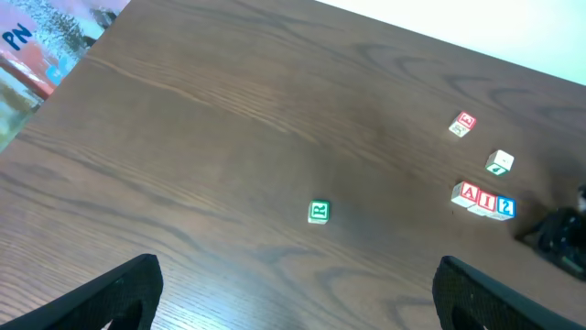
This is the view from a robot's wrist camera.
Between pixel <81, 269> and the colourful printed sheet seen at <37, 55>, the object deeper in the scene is the colourful printed sheet seen at <37, 55>.
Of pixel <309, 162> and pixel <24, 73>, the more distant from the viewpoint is pixel <24, 73>.
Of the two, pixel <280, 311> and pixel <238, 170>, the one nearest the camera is pixel <280, 311>.
